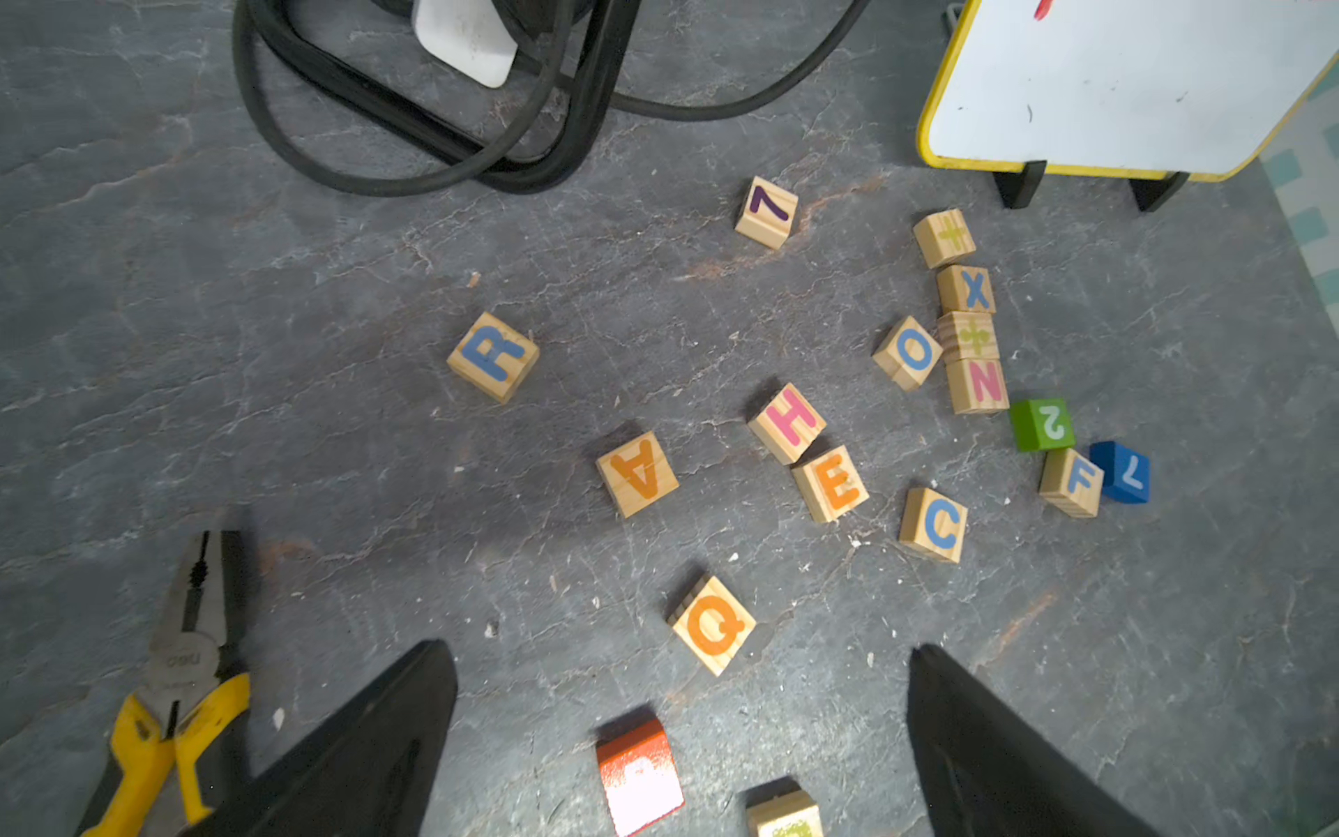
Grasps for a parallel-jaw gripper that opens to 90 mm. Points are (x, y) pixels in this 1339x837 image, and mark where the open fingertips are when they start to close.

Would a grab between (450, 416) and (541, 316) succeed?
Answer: Yes

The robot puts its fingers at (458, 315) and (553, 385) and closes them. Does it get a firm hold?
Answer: Yes

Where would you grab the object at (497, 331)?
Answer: [[448, 331], [543, 394]]

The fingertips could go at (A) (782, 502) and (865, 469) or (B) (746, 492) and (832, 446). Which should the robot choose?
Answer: A

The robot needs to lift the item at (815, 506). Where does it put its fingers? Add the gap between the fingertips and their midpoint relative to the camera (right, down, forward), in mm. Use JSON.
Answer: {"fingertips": [[787, 505], [859, 464]], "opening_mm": 51, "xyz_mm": [82, 40, 257]}

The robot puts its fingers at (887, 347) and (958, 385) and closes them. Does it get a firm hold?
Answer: No

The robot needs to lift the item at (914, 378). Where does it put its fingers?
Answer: [[871, 326], [933, 385]]

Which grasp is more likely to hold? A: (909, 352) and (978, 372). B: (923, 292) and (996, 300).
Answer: B

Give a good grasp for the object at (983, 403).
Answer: [[926, 299], [971, 440]]

